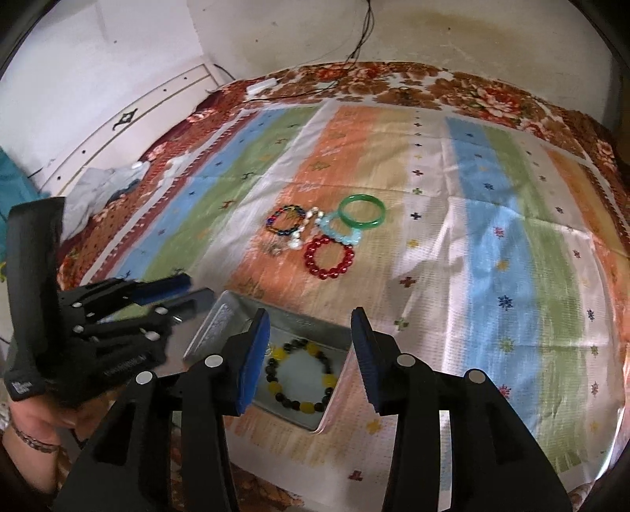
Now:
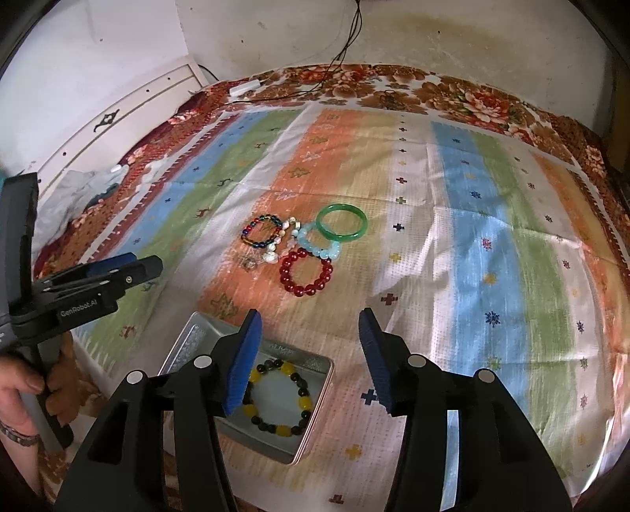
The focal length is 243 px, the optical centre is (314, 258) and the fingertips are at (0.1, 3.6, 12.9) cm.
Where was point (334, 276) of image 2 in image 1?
[356, 261]
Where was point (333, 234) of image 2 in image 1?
[354, 222]
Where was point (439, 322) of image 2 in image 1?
[455, 303]
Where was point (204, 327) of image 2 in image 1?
[233, 306]
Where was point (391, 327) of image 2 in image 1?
[410, 308]
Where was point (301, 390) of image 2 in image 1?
[326, 368]
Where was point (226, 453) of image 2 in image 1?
[248, 432]
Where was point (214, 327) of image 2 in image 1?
[242, 307]
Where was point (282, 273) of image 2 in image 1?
[306, 258]
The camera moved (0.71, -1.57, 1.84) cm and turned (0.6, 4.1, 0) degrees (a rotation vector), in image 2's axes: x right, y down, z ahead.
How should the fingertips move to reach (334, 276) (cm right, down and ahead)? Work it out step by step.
In image 1: (356, 261)
Lens distortion: too large to triangulate
Depth ~ 29.9 cm
Right of the camera ~ 2.6 cm
Down from the camera ~ 2.3 cm
Offset = (right, down, depth) - fingertips = (2.6, 2.3, 29.9) - (0.1, 3.6, 12.9) = (2.5, -1.3, 17.0) cm
If I closed now, would that point be between the fingertips? no
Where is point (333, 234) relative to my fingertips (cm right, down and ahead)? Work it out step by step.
In image 1: (354, 222)
Lens distortion: small
Corrected for the turn = (354, 222) rotated by (-0.6, -4.1, 0) degrees = (336, 225)
Parallax in y = 225 - 234 = -9 px, too small to triangulate
Depth ~ 32.6 cm
Right of the camera = (x - centre x) * depth / focal length = (333 - 314) * 32.6 / 243 = 2.5 cm
Down from the camera = (y - centre y) * depth / focal length = (234 - 258) * 32.6 / 243 = -3.2 cm
Offset = (right, down, depth) - fingertips = (2.5, -3.2, 32.6) - (0.1, 3.6, 12.9) = (2.4, -6.8, 19.7) cm
If I closed now, would that point be between the fingertips? no
